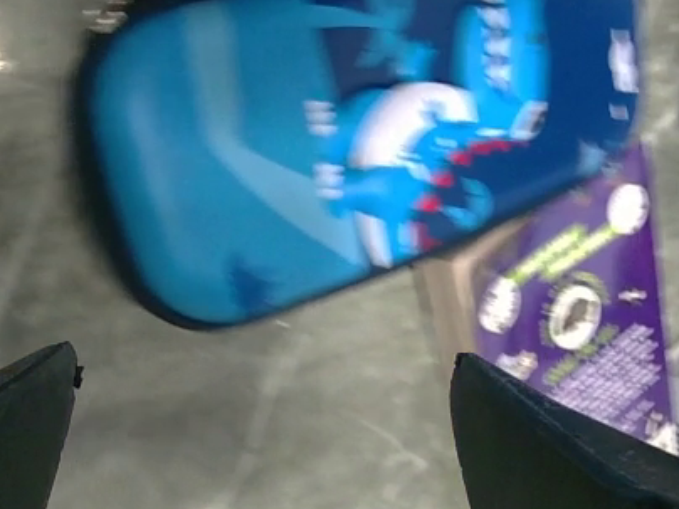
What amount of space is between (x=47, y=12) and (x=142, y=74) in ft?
0.15

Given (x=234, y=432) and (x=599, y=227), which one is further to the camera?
(x=599, y=227)

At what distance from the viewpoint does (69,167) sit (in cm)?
19.7

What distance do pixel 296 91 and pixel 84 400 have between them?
121 mm

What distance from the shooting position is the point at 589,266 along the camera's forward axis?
307 millimetres

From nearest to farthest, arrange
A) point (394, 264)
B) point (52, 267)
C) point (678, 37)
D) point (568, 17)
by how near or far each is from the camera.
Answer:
point (52, 267) → point (394, 264) → point (568, 17) → point (678, 37)

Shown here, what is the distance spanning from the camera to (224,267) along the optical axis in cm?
18.4

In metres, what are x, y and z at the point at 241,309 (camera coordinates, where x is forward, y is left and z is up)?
(0.192, 0.029, -0.016)

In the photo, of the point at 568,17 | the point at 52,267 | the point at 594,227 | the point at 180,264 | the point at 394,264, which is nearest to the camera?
the point at 180,264

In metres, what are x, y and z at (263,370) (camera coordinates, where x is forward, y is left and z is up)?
(0.247, 0.029, -0.044)

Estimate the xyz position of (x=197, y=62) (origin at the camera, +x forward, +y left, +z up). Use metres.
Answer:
(0.173, 0.038, 0.050)

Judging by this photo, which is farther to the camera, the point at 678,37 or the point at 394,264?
the point at 678,37

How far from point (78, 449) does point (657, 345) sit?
28.9cm

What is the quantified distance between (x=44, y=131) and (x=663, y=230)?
0.32 m

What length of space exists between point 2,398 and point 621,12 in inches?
9.88

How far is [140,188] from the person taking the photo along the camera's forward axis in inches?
6.71

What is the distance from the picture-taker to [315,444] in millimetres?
266

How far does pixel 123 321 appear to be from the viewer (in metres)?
0.21

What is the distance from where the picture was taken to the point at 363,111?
0.20 metres

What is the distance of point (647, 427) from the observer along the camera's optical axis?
1.182 ft

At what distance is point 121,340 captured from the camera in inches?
8.44

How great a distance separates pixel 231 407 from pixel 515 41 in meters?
0.16

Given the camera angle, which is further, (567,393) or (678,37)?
(678,37)
